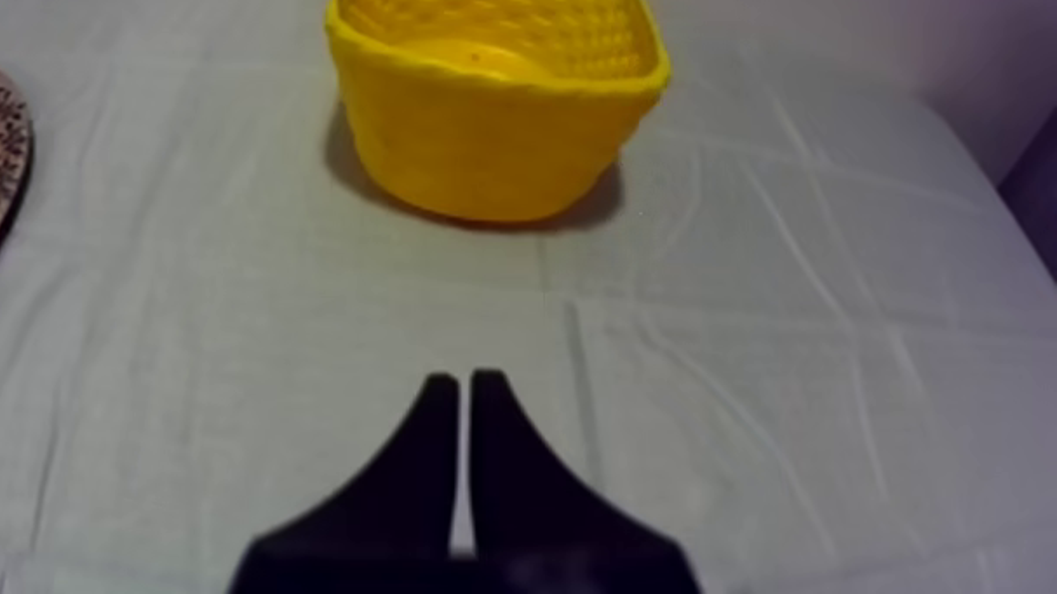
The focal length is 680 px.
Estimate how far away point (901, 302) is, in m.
0.42
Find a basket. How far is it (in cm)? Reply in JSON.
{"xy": [493, 79], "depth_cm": 28.9}
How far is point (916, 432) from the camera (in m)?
0.34
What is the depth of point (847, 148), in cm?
54.5
